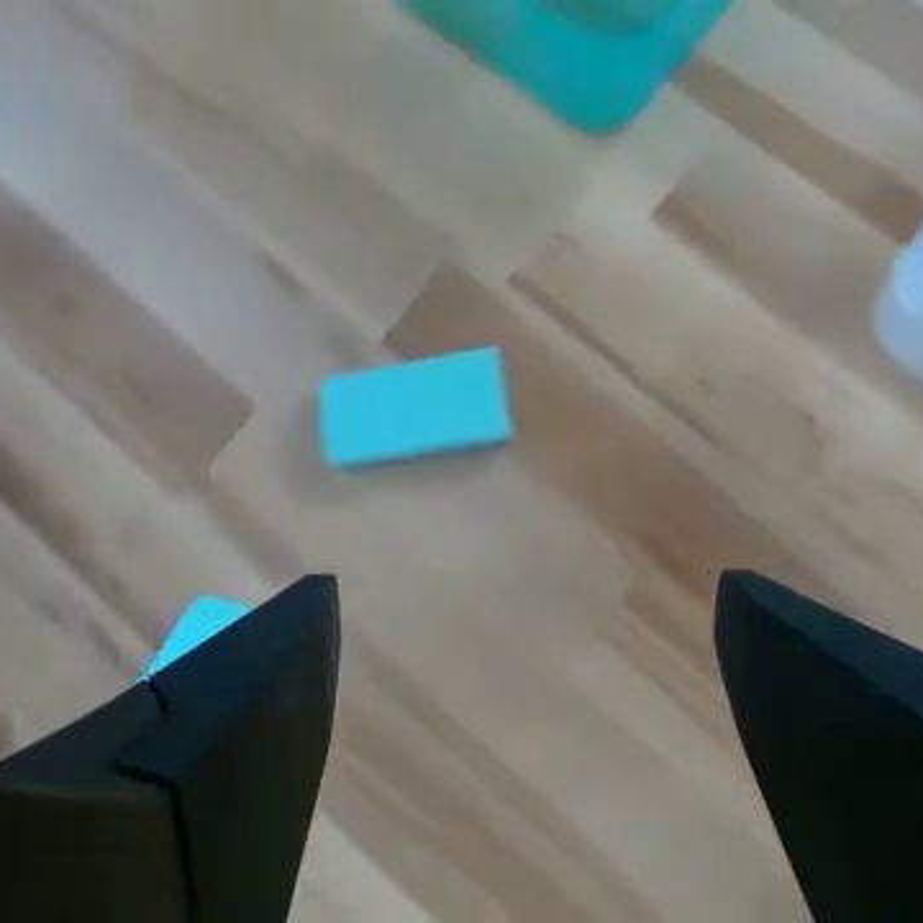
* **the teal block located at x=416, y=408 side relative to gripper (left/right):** Left
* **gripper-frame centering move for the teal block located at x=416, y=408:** 2.5cm to the left; 2.4cm down
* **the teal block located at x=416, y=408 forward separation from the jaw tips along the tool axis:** 16.8cm
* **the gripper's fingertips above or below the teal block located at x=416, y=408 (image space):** Below
